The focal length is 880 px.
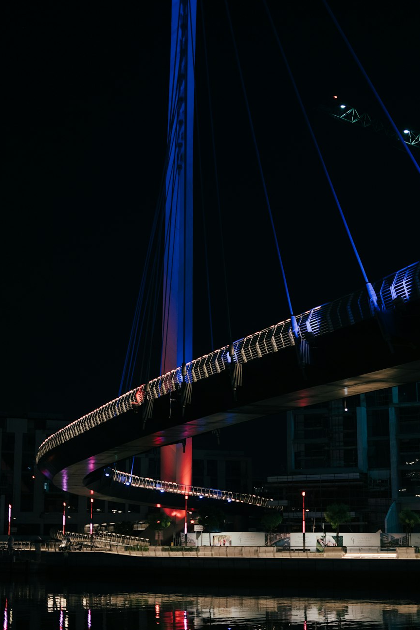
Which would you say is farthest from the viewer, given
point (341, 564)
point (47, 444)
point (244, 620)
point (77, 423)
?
point (47, 444)

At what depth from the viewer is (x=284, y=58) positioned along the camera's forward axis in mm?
32010

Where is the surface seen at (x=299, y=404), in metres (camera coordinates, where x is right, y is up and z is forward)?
(3.86, -3.84, 37.97)

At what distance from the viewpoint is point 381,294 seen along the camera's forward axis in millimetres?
28274

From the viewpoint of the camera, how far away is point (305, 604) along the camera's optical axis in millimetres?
31688

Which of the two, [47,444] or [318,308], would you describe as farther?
[47,444]

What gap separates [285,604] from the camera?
31804 mm

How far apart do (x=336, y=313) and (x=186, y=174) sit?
24525 millimetres

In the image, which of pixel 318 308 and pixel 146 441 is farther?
pixel 146 441

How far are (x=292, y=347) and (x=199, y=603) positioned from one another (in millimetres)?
10351

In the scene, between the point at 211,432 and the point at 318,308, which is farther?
the point at 211,432

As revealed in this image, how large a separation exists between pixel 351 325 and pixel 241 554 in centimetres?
2276

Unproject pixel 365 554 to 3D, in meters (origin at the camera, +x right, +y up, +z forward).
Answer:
(8.07, -12.43, 45.52)

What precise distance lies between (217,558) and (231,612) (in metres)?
15.0

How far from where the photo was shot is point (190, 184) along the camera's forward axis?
60.6 metres

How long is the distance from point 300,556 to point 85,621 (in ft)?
65.9

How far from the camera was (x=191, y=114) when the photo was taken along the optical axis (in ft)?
205

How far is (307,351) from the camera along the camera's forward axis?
32.5 metres

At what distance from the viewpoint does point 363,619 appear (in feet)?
87.2

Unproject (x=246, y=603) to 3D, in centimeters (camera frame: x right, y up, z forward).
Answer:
(137, -1083, 3298)

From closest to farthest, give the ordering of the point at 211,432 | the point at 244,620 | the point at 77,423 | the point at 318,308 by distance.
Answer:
1. the point at 244,620
2. the point at 318,308
3. the point at 211,432
4. the point at 77,423

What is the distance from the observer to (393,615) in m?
27.5

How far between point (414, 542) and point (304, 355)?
30.4 m
